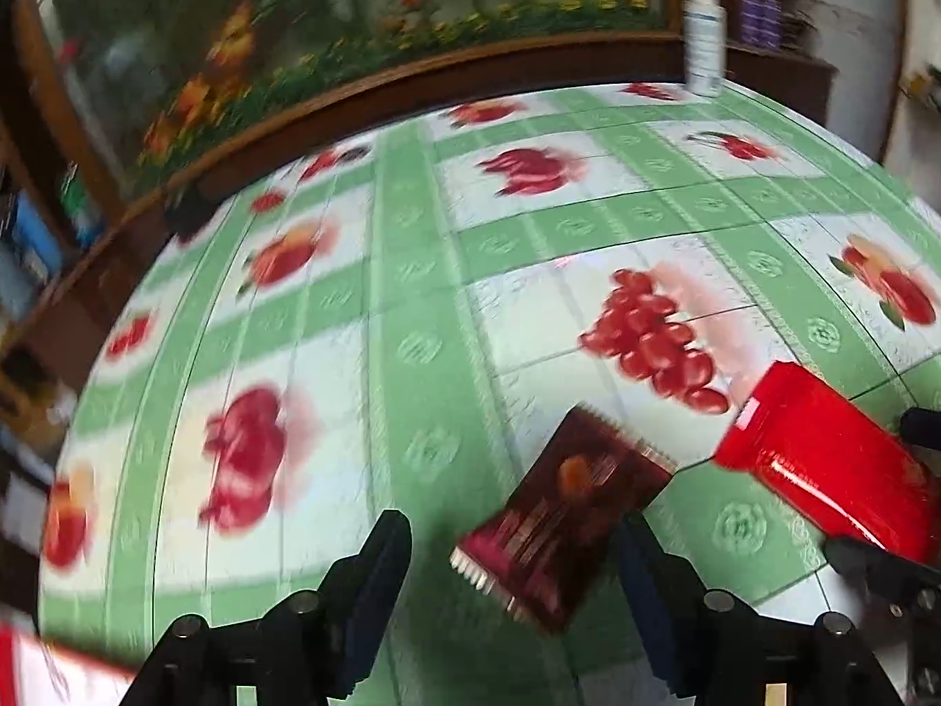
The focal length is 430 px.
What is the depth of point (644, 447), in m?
0.154
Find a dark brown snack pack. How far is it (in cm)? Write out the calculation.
Location: (565, 517)
Opposite edges: (500, 600), (621, 429)
Apparent size = √((621 − 500)² + (600 − 429)²) = 209 px
Physical size ≈ 7.5 cm
Distance = focal length × physical size / apparent size = 430 × 7.5 / 209 = 15.4 cm
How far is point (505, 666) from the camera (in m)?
0.122
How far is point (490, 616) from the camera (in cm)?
13.3
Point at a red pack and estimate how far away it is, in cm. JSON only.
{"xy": [835, 469], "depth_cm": 12.5}
